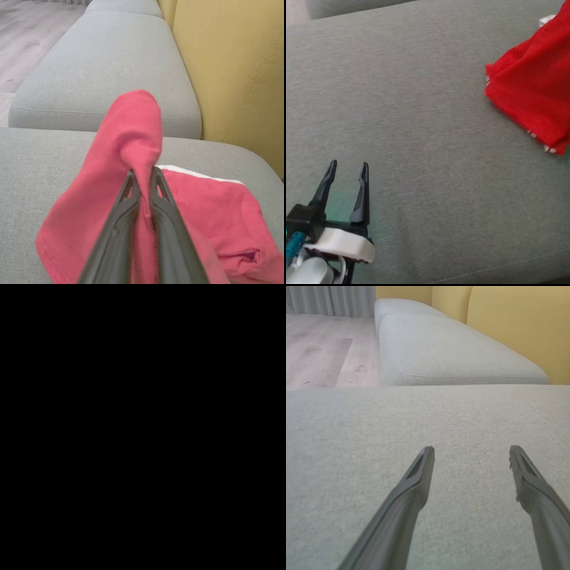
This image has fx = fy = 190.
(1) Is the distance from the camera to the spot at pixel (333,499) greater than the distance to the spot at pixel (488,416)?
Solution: no
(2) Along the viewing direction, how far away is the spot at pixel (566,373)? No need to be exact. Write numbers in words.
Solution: sixty centimetres
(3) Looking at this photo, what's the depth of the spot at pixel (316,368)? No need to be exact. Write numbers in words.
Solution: one hundred forty-two centimetres
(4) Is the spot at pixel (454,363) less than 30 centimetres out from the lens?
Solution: no
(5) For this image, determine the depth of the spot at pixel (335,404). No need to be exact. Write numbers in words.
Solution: thirty centimetres
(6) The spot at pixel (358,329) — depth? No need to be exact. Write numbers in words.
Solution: two hundred forty-nine centimetres
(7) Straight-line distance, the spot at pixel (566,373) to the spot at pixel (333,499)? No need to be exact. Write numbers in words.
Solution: seventy-six centimetres
